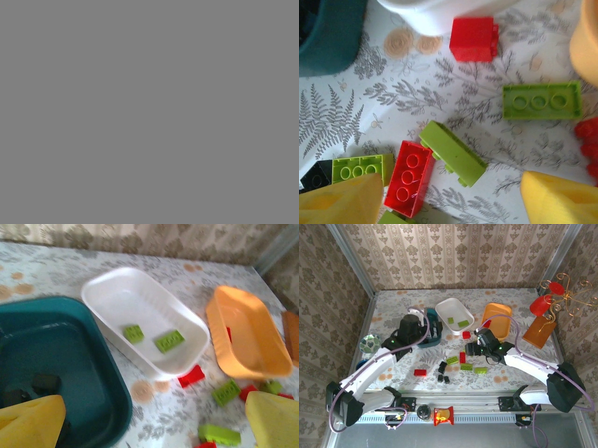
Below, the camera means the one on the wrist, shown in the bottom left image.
(1) Quick check: how far is the white tub at column 187, row 324 from the orange tub at column 242, row 336, in centimeters? Just the number.
Solution: 19.2
(2) How long is it, the white tub at column 187, row 324, in centimeters? Just the number.
Solution: 24.7
(3) distance camera the orange tub at column 242, row 336
Answer in centimeters. Just the number.
Solution: 48.9
(4) What is the depth value of the white tub at column 187, row 324, in centimeters? Just the number.
Solution: 40.2
